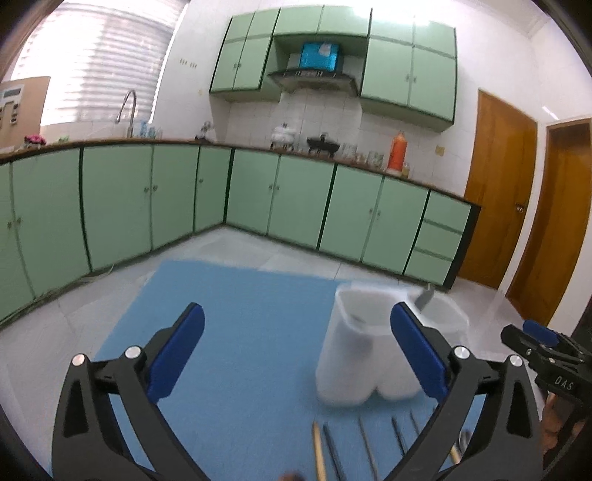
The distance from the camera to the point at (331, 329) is 7.8 in.
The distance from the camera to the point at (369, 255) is 68.7 in.
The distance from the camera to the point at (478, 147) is 61.8 in.
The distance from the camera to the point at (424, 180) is 74.6 in.
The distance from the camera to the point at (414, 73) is 49.4 in.
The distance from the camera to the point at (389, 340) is 6.5 in.
